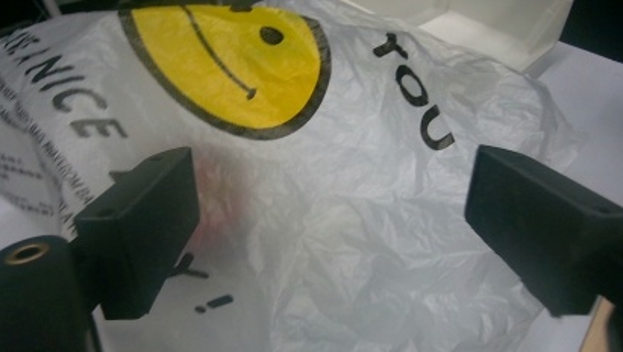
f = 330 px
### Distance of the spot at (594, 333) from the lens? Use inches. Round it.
The spot at (594, 333) lies at roughly 9 in from the camera.

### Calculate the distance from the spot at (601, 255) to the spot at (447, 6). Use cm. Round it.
A string stretched from the spot at (601, 255) to the spot at (447, 6) would measure 59 cm.

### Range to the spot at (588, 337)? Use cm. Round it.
The camera sees the spot at (588, 337) at a depth of 23 cm.

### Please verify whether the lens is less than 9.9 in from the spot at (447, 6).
No

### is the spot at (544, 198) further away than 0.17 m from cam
No

